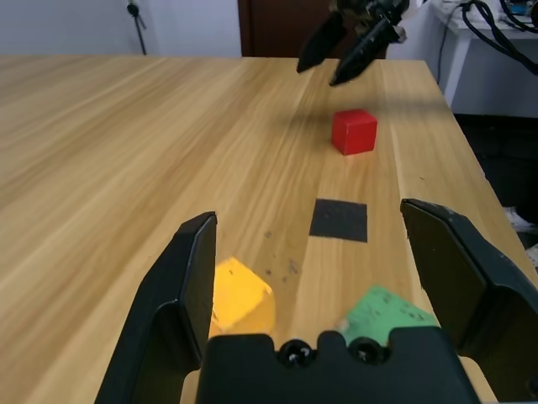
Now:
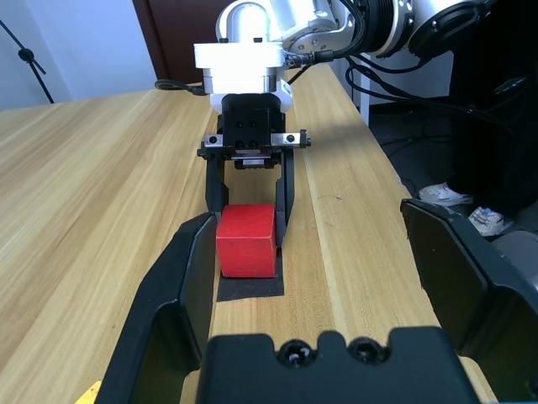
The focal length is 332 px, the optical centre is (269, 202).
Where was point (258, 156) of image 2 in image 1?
hidden
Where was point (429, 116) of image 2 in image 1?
[512, 136]
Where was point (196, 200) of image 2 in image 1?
[291, 157]
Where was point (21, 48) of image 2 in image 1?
[130, 3]
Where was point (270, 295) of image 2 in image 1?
[353, 240]
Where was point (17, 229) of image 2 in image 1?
[140, 151]
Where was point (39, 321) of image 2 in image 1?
[163, 220]
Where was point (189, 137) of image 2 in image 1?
[285, 104]
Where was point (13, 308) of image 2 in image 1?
[143, 207]
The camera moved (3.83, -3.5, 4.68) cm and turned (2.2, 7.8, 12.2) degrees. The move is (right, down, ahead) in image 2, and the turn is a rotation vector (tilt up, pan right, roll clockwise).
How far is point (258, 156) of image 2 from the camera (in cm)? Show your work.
In image 1: hidden, so can't triangulate
Estimated depth ≈ 27.5 cm
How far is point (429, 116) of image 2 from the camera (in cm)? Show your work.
In image 1: (512, 136)
Lens distortion: small
Without the rotation = (512, 136) rotated by (-2.2, -7.8, -12.2) degrees = (431, 113)
Disparity in y = 113 - 116 = -3 px, too small to triangulate
Estimated depth ≈ 204.0 cm
